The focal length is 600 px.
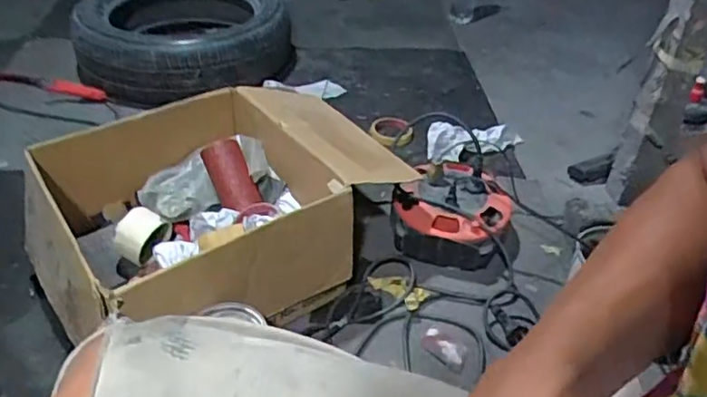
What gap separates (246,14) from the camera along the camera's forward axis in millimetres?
1615

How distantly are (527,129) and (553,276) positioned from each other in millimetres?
427

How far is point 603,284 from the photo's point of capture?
30.3 centimetres

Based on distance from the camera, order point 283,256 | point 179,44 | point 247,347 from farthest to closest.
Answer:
point 179,44, point 283,256, point 247,347

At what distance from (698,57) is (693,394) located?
2.225ft

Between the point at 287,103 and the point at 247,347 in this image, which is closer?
the point at 247,347

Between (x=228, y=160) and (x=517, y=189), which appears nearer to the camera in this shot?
(x=228, y=160)

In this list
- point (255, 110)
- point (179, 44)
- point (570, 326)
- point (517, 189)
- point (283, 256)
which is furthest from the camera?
point (179, 44)

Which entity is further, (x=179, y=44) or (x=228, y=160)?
(x=179, y=44)

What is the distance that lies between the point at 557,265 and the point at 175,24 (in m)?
1.19

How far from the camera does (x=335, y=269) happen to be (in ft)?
2.76

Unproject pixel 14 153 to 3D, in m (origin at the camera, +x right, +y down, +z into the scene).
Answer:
(-0.688, -0.091, 1.212)

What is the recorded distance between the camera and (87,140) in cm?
94.6

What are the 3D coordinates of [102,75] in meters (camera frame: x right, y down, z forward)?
(-0.584, -0.286, 1.396)

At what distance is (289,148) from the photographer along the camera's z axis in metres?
0.96

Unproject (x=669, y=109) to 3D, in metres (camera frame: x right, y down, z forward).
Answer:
(0.461, -0.130, 0.874)

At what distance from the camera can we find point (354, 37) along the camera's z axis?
1.59 meters

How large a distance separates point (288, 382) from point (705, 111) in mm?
963

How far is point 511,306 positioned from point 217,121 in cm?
55.7

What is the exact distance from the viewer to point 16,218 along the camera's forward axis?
109.1 centimetres

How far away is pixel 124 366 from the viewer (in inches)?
12.37

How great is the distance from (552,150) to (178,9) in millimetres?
1023

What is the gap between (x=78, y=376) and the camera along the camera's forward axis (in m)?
0.33
